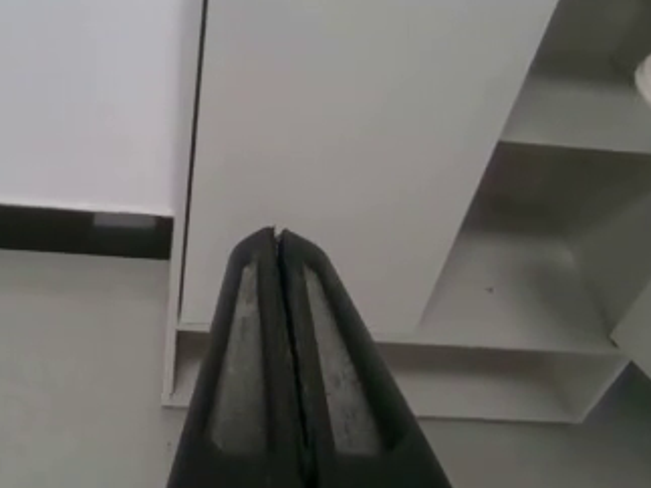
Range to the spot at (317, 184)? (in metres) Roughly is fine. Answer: Roughly 0.52 metres.
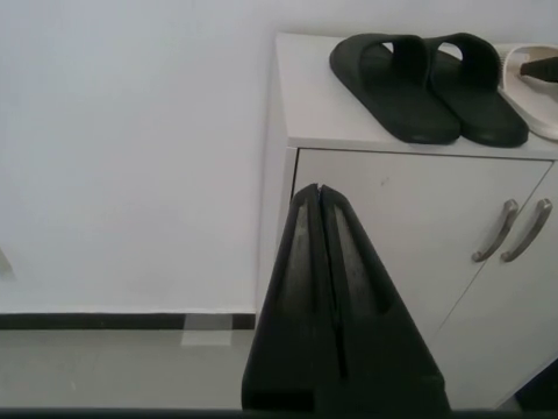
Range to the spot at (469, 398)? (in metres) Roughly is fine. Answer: Roughly 0.70 metres.
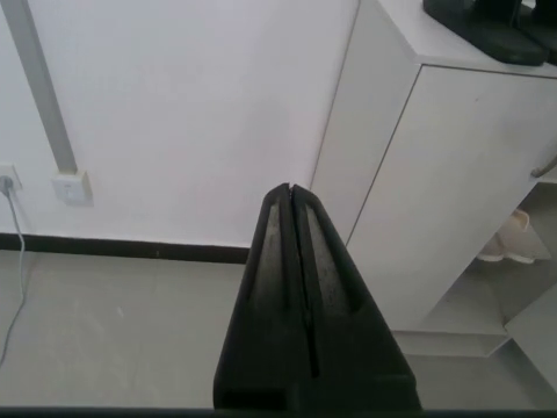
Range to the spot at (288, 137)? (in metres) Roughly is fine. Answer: Roughly 0.75 metres.
